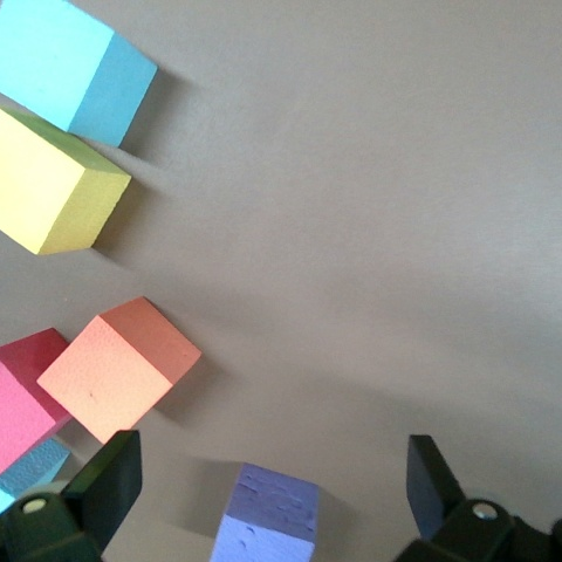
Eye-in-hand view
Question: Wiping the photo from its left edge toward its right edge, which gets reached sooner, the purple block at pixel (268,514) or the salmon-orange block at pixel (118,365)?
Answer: The salmon-orange block.

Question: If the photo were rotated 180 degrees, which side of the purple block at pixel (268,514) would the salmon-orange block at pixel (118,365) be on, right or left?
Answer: Right.

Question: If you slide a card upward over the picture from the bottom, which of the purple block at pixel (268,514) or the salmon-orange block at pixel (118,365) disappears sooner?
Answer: The purple block.

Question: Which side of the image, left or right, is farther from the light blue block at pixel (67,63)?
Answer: Right.

